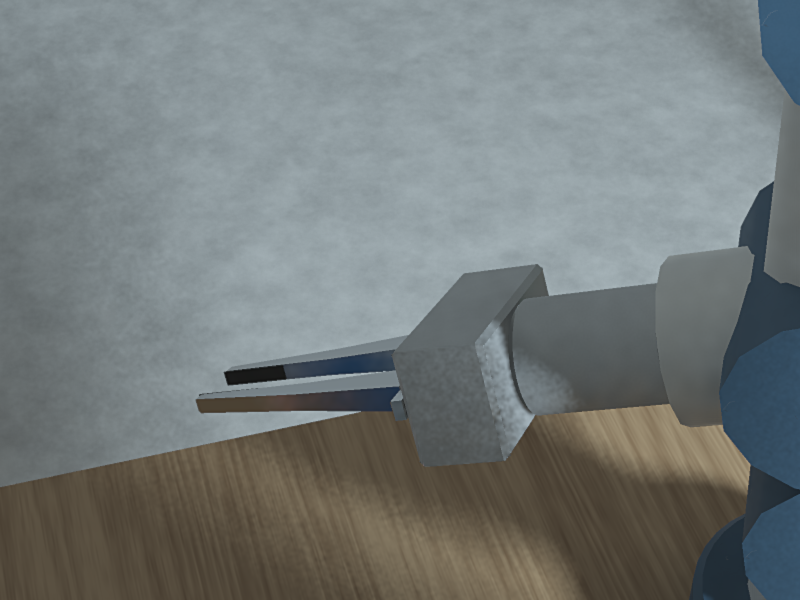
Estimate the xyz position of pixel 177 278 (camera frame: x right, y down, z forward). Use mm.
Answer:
(-315, -30, 2333)

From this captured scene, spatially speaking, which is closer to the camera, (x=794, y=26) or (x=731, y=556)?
(x=794, y=26)

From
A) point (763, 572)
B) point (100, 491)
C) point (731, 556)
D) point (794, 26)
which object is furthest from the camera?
point (100, 491)

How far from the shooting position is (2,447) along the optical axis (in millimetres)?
2098

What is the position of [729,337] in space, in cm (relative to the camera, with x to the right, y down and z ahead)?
(13.0, 1.5, 65.1)

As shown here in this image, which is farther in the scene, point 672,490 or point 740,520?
point 672,490

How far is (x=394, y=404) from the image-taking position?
0.70 m

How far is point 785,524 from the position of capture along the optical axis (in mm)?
684

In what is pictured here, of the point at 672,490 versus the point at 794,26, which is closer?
the point at 794,26

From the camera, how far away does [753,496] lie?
70.5cm

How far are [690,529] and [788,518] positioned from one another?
0.18m

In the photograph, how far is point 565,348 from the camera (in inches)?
27.16

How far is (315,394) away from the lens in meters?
0.74

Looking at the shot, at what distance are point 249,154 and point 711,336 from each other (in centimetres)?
193.7

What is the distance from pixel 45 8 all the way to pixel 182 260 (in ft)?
2.37

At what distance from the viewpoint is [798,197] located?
0.60 metres

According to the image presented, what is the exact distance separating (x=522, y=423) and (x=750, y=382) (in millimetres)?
115

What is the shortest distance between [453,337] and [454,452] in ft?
0.16

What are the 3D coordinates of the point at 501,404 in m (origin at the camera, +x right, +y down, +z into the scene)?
(0.042, 0.044, 0.689)

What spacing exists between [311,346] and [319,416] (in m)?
0.13

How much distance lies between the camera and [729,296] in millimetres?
655

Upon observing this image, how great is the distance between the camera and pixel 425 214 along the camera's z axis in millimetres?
2437

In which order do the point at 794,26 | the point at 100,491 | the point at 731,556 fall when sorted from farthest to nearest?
the point at 100,491 > the point at 731,556 > the point at 794,26
